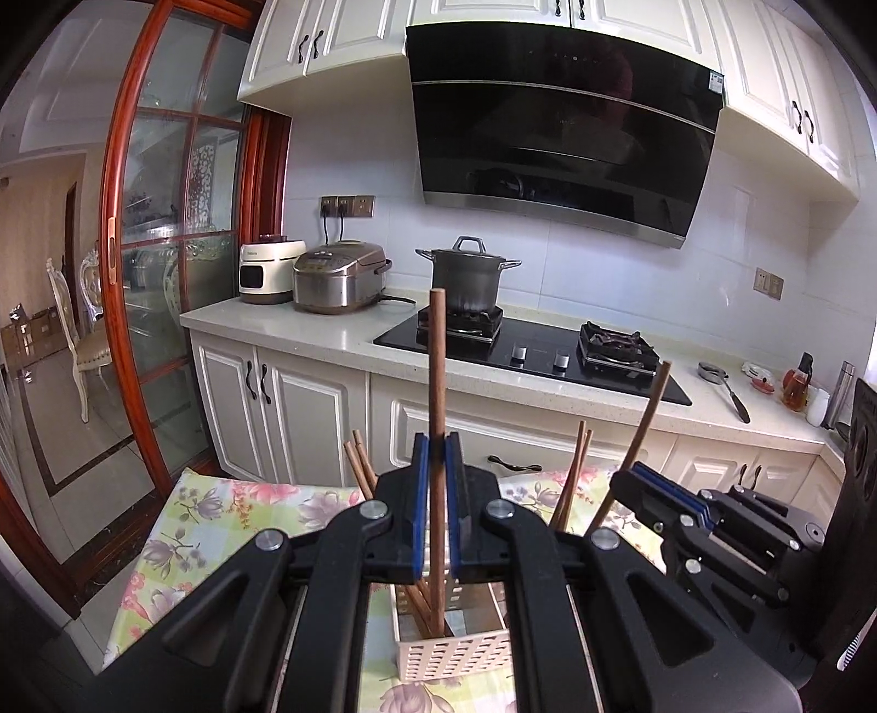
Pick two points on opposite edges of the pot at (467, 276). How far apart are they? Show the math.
True size: about 25.1 cm
Opposite edges: (418, 249), (497, 292)
Size in the image = sqrt((497 - 418)^2 + (292 - 249)^2) = 90 px
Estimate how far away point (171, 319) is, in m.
1.05
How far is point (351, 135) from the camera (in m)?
1.15
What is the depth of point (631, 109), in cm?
61.8
